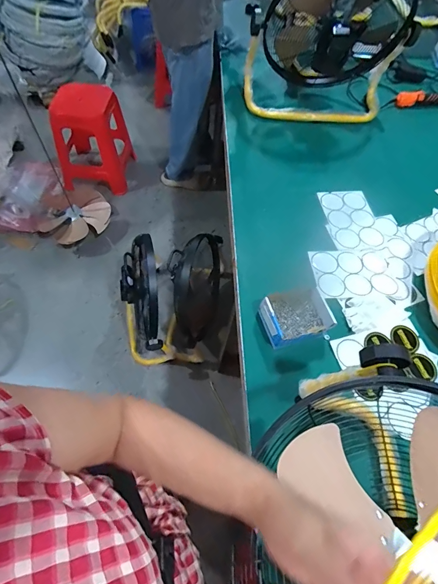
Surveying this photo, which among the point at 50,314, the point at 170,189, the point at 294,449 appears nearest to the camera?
the point at 294,449

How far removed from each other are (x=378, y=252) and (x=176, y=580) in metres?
0.840

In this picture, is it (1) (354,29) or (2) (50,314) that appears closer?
(1) (354,29)

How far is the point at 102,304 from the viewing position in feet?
5.328

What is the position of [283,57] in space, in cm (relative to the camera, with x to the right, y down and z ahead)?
(22.0, -80.2, 112.0)

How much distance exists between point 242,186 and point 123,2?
1832mm

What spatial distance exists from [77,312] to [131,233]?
0.503 meters

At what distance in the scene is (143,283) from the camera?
1.322 meters

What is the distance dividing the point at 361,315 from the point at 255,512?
0.622 meters

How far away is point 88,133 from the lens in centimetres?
181.0

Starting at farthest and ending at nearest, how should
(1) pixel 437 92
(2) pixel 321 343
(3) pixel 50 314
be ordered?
1. (3) pixel 50 314
2. (1) pixel 437 92
3. (2) pixel 321 343

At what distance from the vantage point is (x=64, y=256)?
1.728 meters

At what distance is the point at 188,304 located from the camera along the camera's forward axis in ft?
4.725

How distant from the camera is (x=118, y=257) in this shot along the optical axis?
165.8cm

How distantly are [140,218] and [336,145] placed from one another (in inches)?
45.41

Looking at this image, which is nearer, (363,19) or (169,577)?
(169,577)

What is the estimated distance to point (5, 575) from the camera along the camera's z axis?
0.180m

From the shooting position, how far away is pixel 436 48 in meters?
1.368

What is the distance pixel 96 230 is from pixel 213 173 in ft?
2.466

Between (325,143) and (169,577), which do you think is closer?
(169,577)

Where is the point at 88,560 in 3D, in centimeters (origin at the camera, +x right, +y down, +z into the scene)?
(-8.6, 17.5, 22.0)

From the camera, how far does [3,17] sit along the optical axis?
69.81 inches

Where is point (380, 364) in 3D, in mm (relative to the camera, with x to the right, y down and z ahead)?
(234, 105, 499)
